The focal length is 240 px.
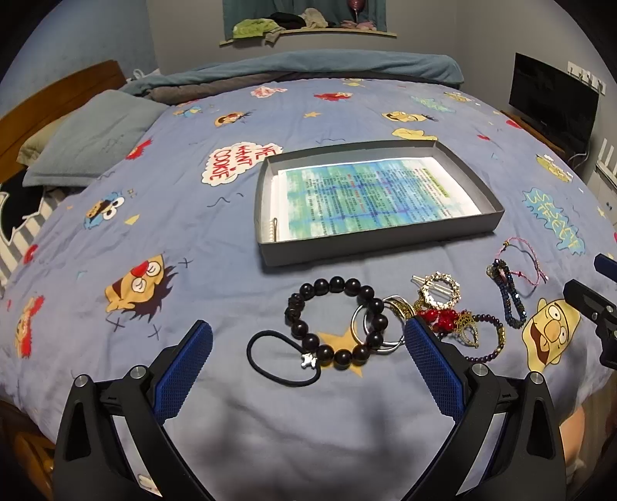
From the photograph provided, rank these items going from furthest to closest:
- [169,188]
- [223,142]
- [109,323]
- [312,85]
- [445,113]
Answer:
[312,85] → [445,113] → [223,142] → [169,188] → [109,323]

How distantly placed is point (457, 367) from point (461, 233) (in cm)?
21.7

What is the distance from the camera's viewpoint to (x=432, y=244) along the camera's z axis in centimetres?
23.8

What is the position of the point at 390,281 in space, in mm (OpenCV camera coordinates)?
(78, 26, 218)

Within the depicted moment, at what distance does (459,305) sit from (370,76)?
1.16m

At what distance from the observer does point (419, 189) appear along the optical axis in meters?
0.30

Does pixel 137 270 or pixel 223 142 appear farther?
pixel 223 142

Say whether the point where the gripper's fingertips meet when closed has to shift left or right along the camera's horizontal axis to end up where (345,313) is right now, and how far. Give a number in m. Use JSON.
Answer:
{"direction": "right", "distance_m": 0.033}

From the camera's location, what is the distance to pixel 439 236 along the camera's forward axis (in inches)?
9.12

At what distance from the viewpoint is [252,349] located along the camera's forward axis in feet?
0.61

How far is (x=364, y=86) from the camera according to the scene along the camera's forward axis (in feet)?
2.48

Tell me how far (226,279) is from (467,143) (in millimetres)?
546

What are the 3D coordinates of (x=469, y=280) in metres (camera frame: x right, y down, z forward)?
(0.165, 0.027, 0.201)

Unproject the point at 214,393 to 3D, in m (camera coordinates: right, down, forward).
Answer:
(-0.078, 0.116, 0.162)

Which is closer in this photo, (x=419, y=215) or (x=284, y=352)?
(x=284, y=352)

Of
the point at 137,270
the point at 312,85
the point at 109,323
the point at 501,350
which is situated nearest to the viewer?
the point at 501,350

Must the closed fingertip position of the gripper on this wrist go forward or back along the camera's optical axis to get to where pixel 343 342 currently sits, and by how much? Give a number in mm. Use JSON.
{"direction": "forward", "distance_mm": 57}

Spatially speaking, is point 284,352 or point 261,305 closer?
point 284,352

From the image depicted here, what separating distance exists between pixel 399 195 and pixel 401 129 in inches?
10.11

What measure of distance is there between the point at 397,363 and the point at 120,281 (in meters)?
0.32

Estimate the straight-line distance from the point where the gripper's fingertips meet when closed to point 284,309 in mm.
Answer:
84

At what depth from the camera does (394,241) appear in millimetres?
230

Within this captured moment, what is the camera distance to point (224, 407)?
0.15 m

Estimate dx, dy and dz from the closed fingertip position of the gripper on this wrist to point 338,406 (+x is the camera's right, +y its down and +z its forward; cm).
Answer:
(2.3, 8.2, 2.4)

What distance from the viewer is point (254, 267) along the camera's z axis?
247 mm

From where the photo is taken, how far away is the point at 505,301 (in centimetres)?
17.6

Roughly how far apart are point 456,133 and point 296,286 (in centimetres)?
53.9
